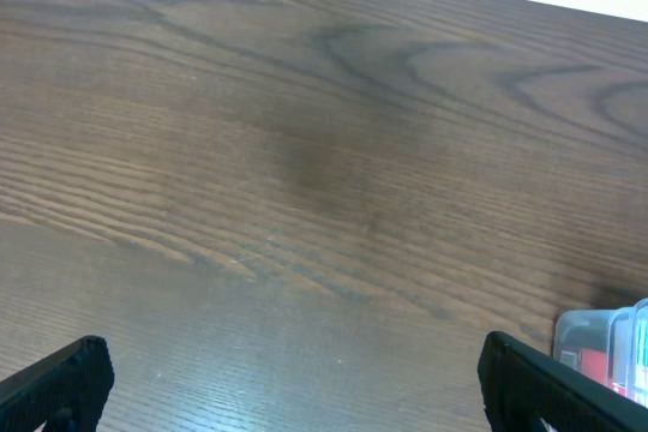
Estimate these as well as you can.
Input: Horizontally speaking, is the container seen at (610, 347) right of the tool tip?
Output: Yes.
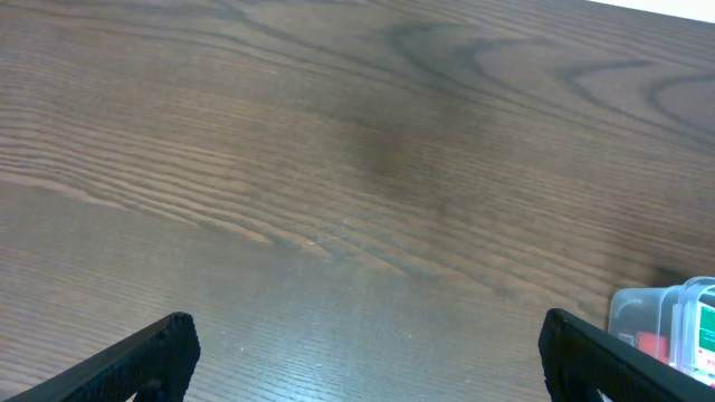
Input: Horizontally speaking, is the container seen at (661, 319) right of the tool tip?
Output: Yes.
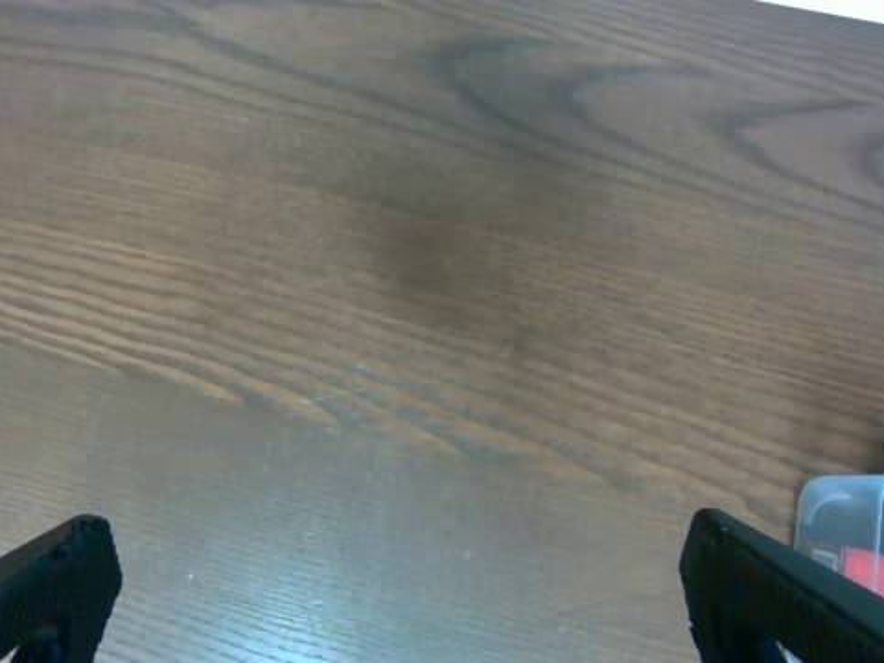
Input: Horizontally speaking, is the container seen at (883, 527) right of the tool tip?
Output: Yes.
